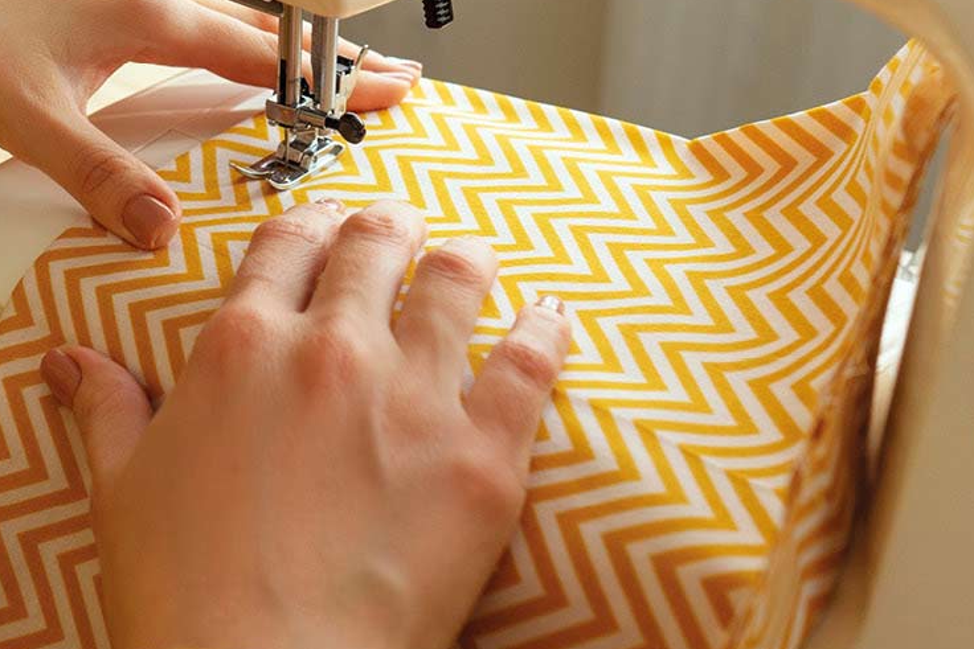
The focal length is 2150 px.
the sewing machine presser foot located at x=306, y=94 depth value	51.6 centimeters
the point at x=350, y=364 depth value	42.7 centimeters
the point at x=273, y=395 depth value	42.4 centimeters
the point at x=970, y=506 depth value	38.1 centimeters
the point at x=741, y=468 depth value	41.7 centimeters
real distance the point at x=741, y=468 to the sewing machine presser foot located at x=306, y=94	14.8 centimeters
